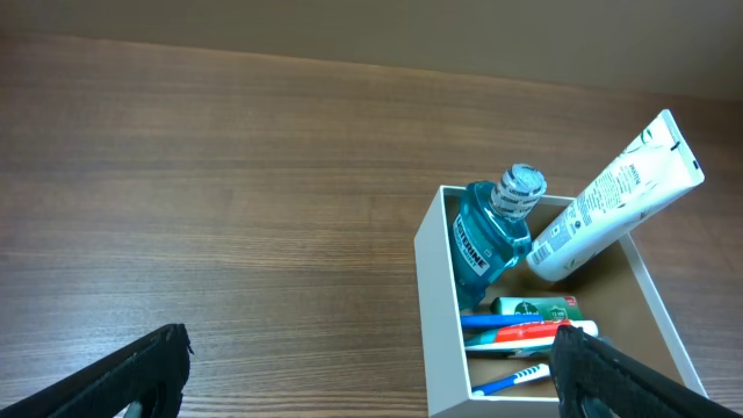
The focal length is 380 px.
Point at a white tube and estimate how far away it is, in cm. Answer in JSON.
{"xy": [654, 172], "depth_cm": 28.3}
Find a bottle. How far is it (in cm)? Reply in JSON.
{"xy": [489, 230], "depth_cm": 30.0}
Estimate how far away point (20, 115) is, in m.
0.457
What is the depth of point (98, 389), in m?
0.065
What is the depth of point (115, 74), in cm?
52.1
